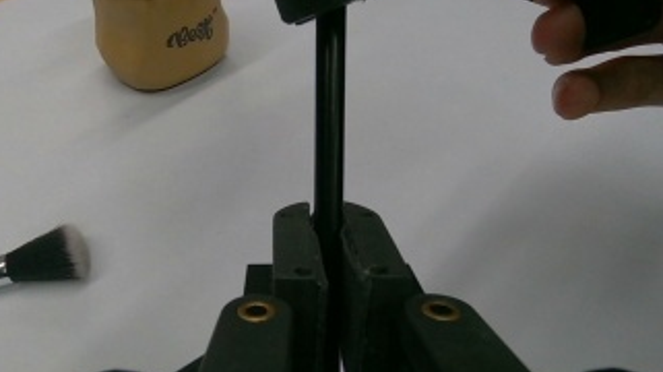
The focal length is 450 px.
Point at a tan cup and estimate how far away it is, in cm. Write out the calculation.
Location: (160, 13)
Endpoints: (96, 28), (228, 28)
Size in the image = 228 - 96 = 132 px
Physical size ≈ 8.0 cm
Depth = focal length × physical size / size in the image = 450 × 8.0 / 132 = 27.3 cm
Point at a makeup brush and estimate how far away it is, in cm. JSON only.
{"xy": [50, 259], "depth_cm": 18.9}
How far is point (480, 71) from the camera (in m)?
0.300
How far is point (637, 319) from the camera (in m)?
0.186
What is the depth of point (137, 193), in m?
0.232
